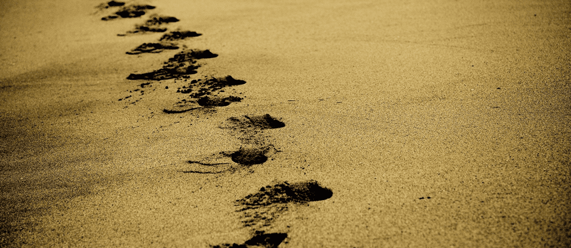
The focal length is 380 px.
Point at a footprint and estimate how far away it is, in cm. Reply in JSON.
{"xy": [277, 201], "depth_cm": 121.2}
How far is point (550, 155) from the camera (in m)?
1.282
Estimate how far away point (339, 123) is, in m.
1.543
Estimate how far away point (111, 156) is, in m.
1.467
